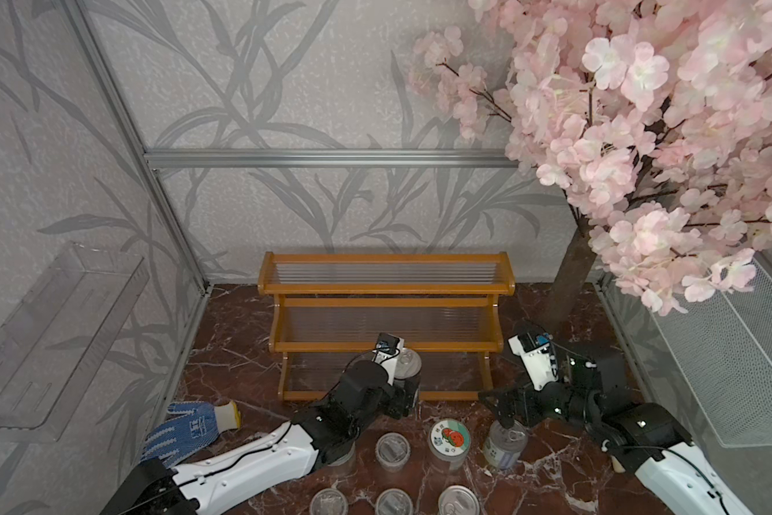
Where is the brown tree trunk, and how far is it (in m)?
(563, 299), 0.915 m
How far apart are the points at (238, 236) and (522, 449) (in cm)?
88.0
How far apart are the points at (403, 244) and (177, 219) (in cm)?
58.8
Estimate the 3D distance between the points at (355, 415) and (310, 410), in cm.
6.8
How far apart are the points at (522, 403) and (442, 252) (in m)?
0.640
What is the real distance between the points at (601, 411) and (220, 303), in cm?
99.1
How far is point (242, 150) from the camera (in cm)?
96.0
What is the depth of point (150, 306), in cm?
102.9
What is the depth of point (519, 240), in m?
1.176
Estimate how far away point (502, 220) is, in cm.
112.4
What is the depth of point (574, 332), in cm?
112.1
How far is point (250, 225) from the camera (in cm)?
112.5
